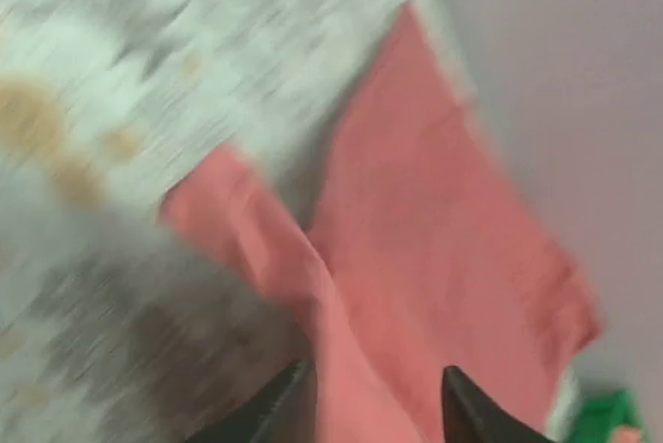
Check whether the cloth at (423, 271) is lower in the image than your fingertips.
No.

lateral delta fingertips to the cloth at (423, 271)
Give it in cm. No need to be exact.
4 cm to the right.

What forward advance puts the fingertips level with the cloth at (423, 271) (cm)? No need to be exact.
31 cm.

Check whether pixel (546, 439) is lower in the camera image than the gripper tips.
Yes.

